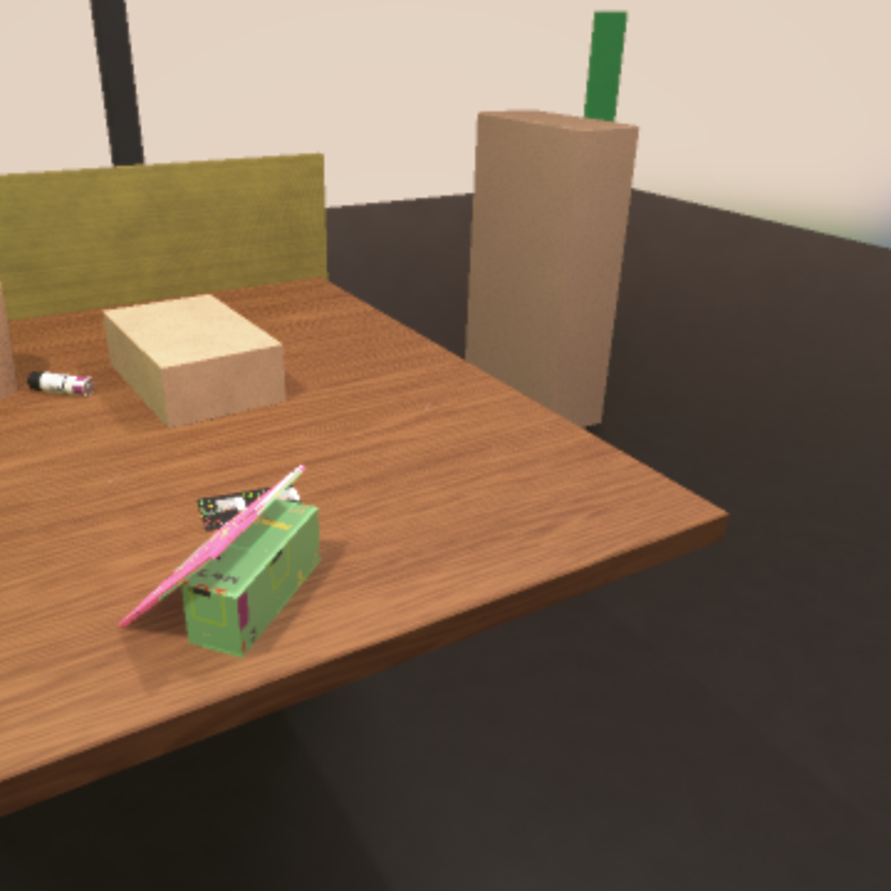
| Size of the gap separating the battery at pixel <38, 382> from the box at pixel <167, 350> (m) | 0.038 |
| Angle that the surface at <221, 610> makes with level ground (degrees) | 90 |
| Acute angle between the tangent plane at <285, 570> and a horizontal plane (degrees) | 90 |
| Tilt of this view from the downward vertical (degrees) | 63 |
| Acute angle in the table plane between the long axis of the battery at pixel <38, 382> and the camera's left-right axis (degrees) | 11 |
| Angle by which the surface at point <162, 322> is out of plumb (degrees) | 90 |
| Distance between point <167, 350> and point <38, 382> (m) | 0.171 |
